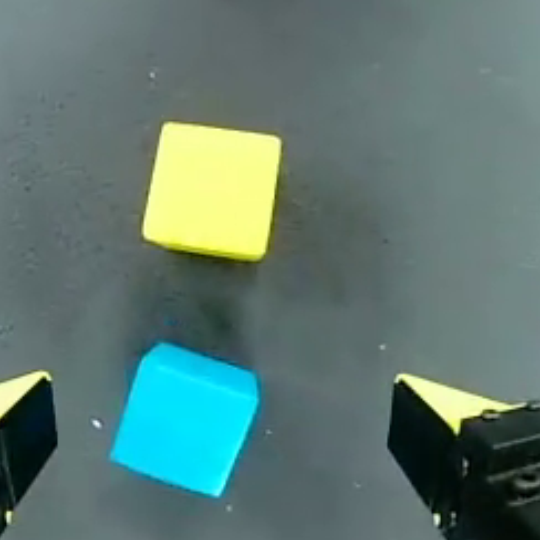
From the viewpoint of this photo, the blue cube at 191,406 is 10.3 cm away.
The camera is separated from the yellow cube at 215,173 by 11.2 cm.
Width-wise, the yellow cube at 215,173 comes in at 2.9 cm.
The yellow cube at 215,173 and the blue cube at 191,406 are 5.6 cm apart.
